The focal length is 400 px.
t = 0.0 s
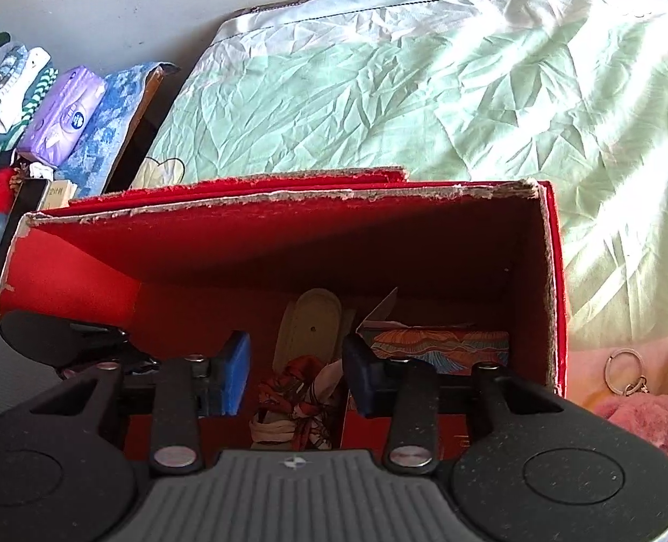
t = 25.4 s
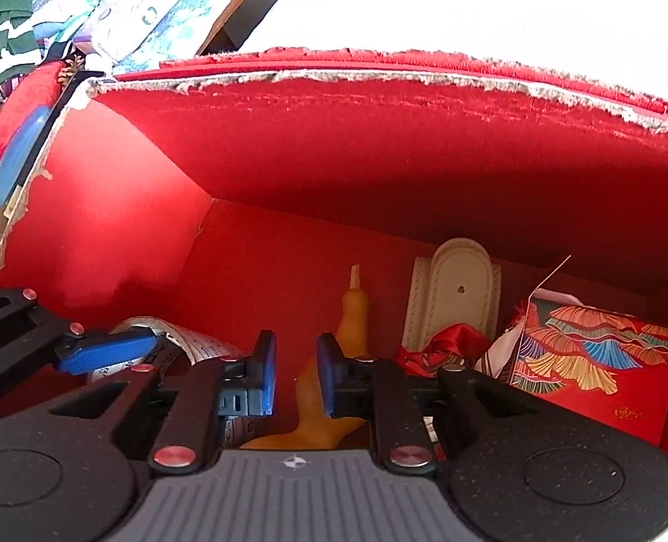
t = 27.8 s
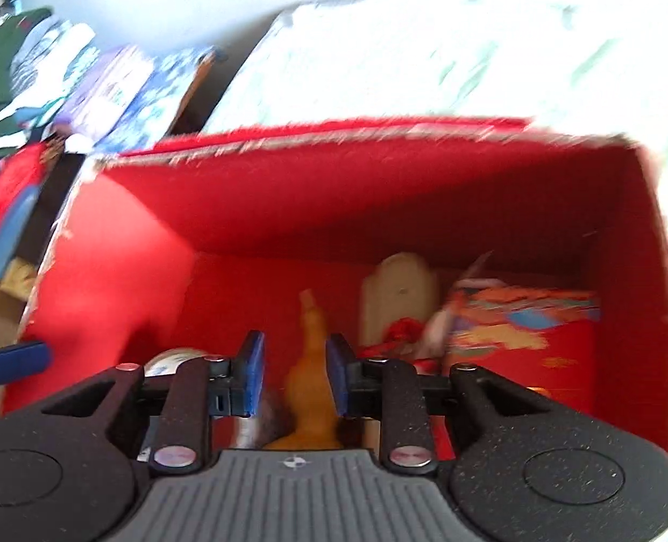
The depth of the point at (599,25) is 30.2 cm.
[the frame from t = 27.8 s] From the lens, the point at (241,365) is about 10.1 cm away.
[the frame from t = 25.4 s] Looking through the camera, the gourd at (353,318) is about 19.6 cm away.
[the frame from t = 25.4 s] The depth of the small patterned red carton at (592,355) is 13.9 cm.
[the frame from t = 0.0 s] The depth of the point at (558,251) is 11.5 cm.
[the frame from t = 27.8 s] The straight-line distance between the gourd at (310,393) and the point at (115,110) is 49.9 cm.
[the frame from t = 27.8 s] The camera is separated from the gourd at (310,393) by 21.8 cm.
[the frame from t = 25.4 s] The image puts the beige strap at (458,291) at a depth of 17.8 cm.
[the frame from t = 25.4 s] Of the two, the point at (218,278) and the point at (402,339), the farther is the point at (218,278).
